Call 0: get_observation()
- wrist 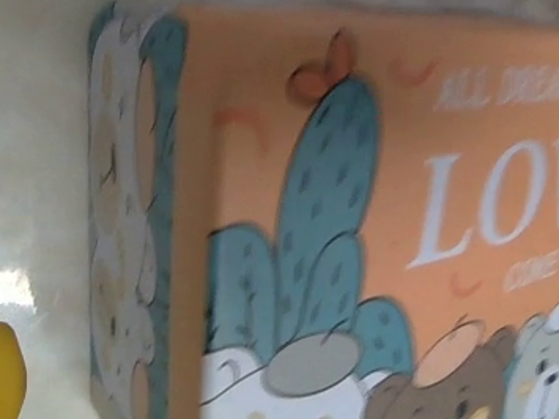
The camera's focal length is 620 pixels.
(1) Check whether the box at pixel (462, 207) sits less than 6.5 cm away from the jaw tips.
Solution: Yes.
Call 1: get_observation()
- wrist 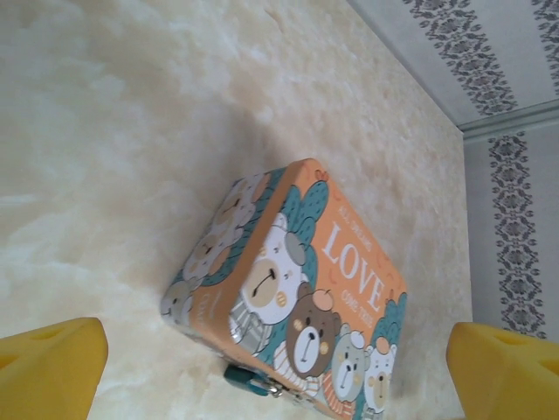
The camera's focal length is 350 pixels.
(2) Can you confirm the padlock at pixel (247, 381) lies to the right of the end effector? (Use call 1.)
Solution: No.
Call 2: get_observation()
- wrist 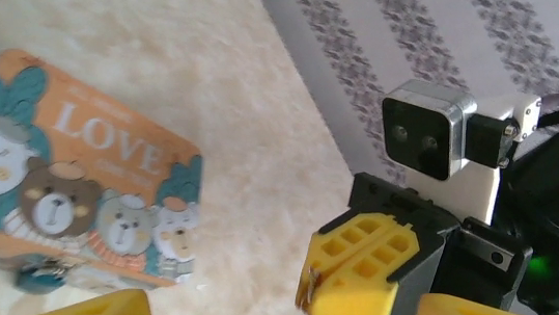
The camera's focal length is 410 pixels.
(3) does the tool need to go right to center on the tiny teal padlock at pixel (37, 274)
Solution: No.
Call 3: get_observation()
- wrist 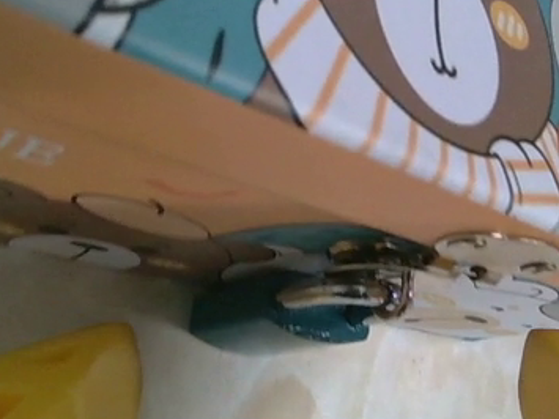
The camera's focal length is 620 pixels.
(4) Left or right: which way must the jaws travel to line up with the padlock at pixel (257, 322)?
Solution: Left.
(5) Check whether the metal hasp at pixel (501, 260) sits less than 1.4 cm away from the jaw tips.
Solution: No.
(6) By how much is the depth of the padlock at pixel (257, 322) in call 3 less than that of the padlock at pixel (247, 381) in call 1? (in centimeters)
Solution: 12.8 cm.
